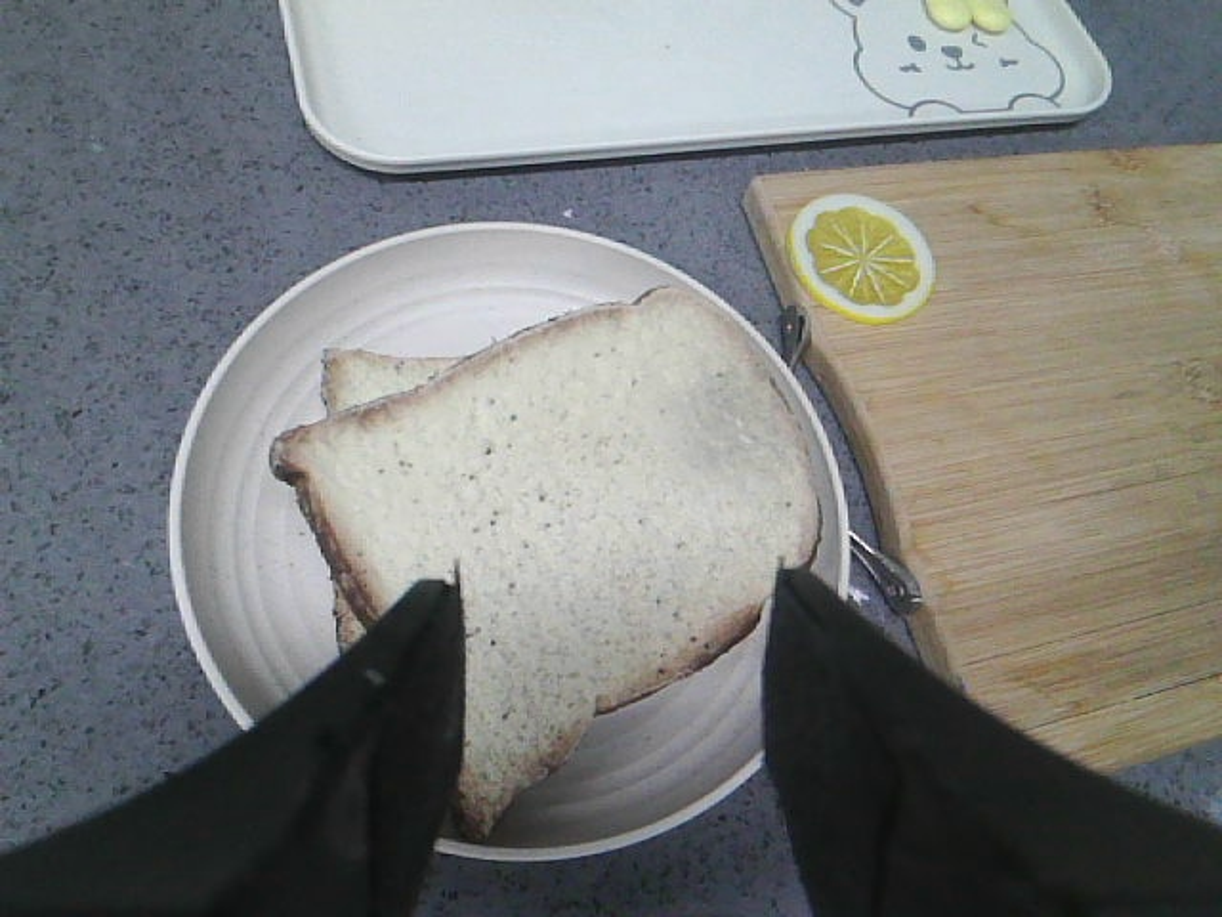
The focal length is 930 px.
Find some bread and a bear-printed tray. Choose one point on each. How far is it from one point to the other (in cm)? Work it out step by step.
Bread: at (608, 467), depth ≈ 25.8 cm
Bear-printed tray: at (422, 85), depth ≈ 37.3 cm
Difference in the image plane ≈ 16.3 cm
Depth difference = 37.3 - 25.8 = 11.5 cm
Straight-line distance = √(difference in the image plane² + depth difference²) = √(16.3² + 11.5²) = 19.9 cm
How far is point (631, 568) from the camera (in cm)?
24.8
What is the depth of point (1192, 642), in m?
0.313
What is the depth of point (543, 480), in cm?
25.2
